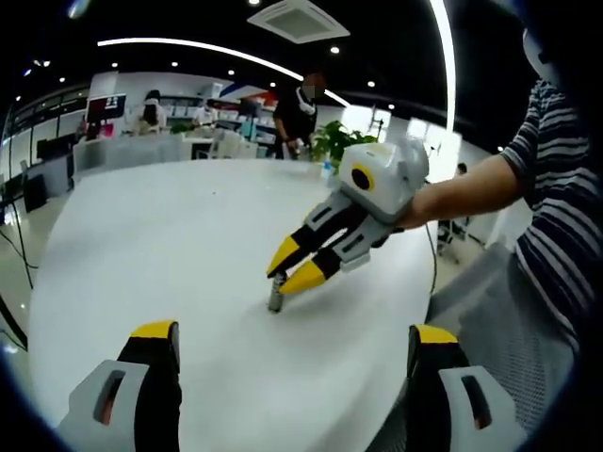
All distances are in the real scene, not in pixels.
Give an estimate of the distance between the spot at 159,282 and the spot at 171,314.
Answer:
About 2.4 inches.
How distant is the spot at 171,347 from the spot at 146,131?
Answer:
About 101.1 inches.
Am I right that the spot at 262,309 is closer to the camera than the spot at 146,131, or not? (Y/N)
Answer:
Y.
